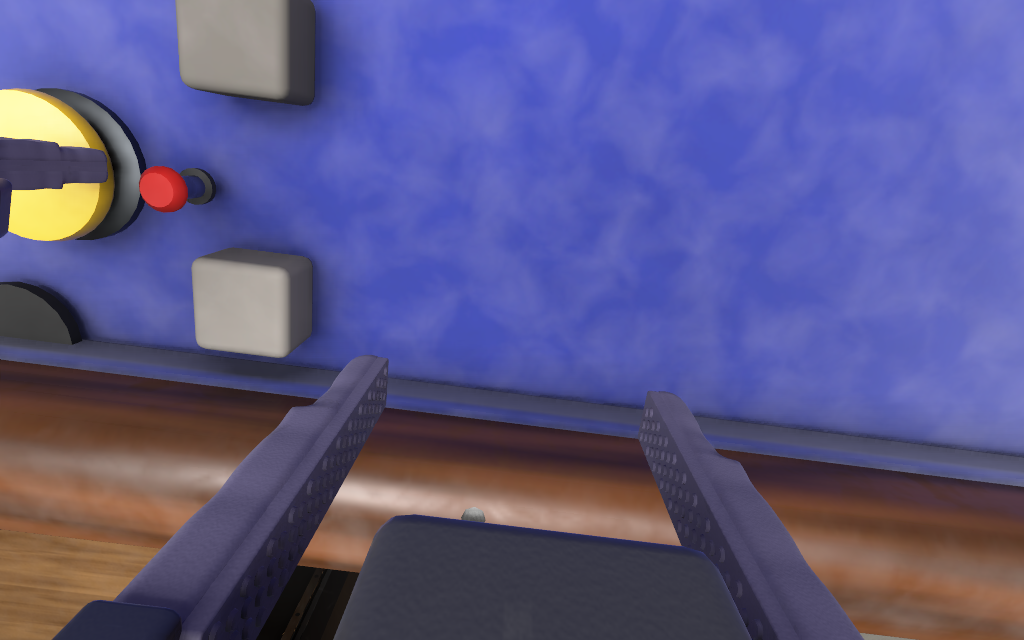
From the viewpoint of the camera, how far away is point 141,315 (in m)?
0.437

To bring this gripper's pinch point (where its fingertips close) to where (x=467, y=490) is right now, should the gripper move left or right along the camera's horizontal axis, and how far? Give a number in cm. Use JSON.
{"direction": "left", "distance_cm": 3.1}

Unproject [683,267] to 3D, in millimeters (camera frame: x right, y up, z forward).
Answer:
(135, 41, 414)

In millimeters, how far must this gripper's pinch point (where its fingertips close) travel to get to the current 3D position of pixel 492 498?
207

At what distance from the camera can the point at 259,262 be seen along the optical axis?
37.6 cm

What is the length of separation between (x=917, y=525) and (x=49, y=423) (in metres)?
0.594

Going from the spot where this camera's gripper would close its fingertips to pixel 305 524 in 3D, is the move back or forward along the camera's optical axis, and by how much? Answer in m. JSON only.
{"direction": "back", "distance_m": 0.065}

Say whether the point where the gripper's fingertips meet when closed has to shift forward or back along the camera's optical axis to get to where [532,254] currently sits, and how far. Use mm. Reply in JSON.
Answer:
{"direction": "forward", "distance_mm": 247}

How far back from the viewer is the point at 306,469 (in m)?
0.105

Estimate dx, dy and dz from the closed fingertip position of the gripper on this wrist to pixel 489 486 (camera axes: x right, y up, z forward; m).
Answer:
(-0.016, -0.087, 0.187)

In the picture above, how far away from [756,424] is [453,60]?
1.234 ft

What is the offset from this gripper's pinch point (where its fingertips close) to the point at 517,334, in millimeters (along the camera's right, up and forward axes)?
(3, 13, 267)

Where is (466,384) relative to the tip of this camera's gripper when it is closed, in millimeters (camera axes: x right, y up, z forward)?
(-40, -30, 282)

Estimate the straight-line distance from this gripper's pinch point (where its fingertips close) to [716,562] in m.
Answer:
0.078

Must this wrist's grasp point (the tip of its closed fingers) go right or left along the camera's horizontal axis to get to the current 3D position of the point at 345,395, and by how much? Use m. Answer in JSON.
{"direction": "left", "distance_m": 0.044}

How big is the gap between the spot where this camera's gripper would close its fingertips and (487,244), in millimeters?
260

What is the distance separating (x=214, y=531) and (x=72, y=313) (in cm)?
47.8

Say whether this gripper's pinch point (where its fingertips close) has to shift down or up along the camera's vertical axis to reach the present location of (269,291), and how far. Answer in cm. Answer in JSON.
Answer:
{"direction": "up", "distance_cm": 4.5}

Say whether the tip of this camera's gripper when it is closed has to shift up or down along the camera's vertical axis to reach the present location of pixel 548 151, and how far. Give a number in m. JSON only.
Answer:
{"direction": "up", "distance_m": 0.150}

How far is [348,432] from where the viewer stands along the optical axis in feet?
0.418
